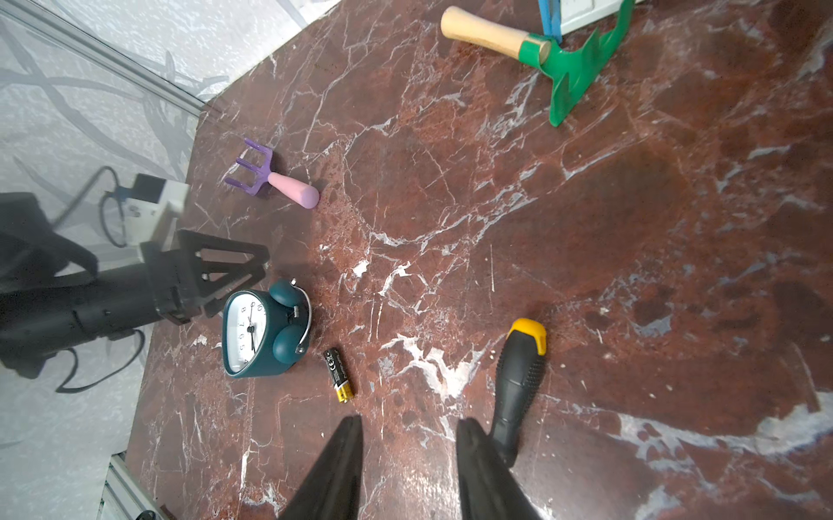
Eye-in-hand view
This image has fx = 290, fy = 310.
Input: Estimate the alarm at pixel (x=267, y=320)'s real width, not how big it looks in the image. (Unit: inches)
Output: 3.9 in
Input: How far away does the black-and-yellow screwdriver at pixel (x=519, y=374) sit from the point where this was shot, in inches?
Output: 7.1 in
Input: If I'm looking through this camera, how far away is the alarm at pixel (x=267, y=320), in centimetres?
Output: 29.1 cm
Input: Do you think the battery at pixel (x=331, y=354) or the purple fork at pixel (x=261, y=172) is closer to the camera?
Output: the battery
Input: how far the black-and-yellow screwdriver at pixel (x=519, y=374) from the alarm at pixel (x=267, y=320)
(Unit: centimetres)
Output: 23.5 cm
